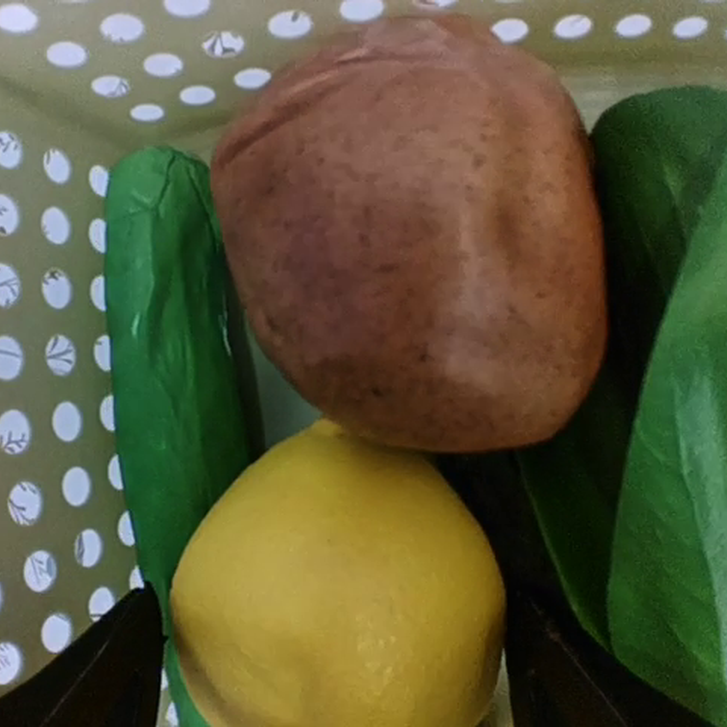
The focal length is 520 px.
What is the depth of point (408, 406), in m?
0.065
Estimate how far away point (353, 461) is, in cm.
8.4
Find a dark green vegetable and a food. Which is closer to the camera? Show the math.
Dark green vegetable: pixel (180, 427), depth ≈ 10.7 cm
Food: pixel (340, 599), depth ≈ 7.1 cm
Depths: 7.1 < 10.7
Answer: food
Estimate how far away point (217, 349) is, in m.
0.114
